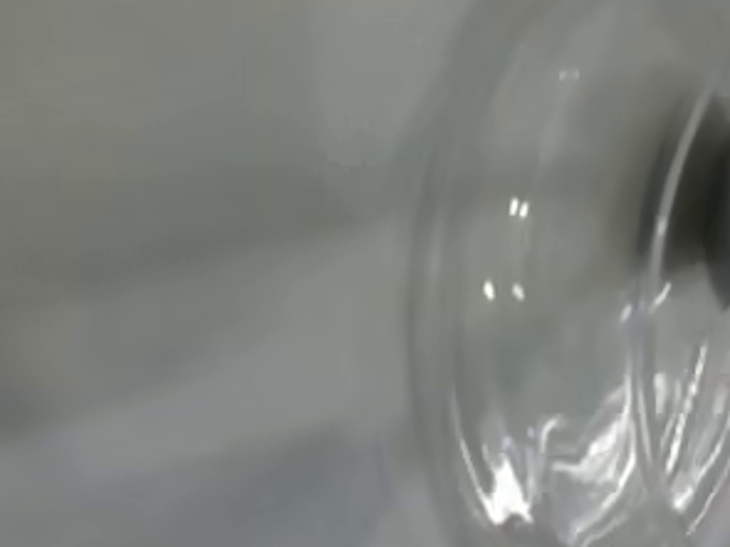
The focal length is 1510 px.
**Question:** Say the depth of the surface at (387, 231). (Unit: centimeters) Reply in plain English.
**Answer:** Somewhere near 16.6cm.

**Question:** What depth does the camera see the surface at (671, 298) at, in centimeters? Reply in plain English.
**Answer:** I'd say 21.2cm.

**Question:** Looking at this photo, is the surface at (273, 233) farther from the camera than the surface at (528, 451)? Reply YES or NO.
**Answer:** NO

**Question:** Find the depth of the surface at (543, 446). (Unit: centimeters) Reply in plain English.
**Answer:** Approximately 19.1cm.

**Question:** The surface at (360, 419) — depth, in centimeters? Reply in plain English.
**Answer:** Estimated at 16.5cm.

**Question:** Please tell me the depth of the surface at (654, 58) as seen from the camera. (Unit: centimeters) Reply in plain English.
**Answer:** I'd say 20.3cm.

